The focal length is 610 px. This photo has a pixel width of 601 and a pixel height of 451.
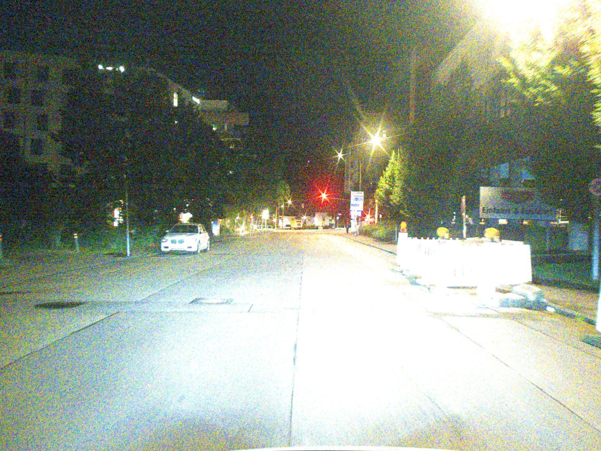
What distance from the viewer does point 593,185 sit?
15.8 metres

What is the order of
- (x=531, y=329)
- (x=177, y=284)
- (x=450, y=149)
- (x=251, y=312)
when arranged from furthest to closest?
(x=450, y=149) → (x=177, y=284) → (x=251, y=312) → (x=531, y=329)

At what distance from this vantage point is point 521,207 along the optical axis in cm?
2818

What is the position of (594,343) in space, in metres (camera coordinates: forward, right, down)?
(8.44, 4.15, 1.59)

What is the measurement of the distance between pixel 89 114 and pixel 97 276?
19221mm

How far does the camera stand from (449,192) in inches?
1412

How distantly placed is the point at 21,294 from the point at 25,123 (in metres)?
68.8

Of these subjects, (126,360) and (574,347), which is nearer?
(126,360)

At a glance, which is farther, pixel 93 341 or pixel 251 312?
pixel 251 312

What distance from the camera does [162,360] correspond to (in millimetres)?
6890

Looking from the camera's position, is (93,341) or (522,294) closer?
(93,341)

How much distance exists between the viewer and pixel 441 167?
35212mm

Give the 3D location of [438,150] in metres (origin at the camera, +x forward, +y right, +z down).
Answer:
(35.39, 8.13, -4.17)

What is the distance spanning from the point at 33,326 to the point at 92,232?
71.0 feet

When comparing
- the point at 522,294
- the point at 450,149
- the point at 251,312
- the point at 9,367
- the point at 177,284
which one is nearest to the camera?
the point at 9,367

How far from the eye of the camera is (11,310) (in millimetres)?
10585

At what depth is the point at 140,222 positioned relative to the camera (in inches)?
1483

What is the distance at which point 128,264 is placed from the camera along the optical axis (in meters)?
22.1

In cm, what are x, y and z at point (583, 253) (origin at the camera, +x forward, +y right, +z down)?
(2690, 1273, 121)

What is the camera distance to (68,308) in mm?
11117

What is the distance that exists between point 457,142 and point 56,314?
98.9 ft

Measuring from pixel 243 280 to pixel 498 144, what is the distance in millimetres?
27619

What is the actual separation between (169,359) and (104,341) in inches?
61.9
